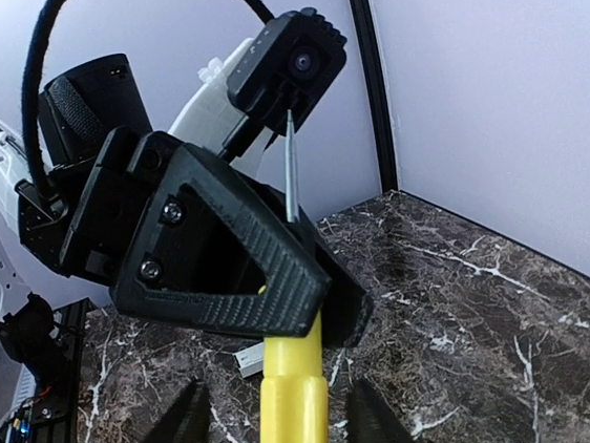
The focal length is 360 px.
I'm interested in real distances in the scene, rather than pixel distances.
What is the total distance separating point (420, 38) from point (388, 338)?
0.525 meters

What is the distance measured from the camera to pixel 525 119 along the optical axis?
1.493ft

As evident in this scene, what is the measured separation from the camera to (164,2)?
1.722ft

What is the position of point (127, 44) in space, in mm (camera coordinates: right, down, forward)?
(-288, -307, 525)

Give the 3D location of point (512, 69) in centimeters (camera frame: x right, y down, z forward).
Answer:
(32.9, -22.3, 43.9)

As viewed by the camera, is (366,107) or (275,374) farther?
(366,107)

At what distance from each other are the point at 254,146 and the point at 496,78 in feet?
1.617

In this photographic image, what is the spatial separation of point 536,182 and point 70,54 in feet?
2.605

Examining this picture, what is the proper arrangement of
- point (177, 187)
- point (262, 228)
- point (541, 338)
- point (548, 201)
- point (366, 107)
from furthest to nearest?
point (366, 107) → point (548, 201) → point (541, 338) → point (177, 187) → point (262, 228)

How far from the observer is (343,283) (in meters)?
0.098

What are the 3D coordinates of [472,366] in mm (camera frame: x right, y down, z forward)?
(201, 163, 350)

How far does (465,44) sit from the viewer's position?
0.500 meters

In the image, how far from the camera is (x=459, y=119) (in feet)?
1.910

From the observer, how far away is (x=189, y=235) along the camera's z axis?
4.81 inches

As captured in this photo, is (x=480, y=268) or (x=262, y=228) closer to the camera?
(x=262, y=228)

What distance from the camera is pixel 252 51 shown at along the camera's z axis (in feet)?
0.470

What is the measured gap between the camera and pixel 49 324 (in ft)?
1.350

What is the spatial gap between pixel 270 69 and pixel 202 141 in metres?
0.046

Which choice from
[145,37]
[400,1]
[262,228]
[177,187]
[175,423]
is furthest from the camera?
[400,1]

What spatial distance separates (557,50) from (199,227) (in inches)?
20.04

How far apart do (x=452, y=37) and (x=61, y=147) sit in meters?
0.593

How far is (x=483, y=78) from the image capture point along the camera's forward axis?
0.498 m

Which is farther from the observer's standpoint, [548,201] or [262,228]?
[548,201]
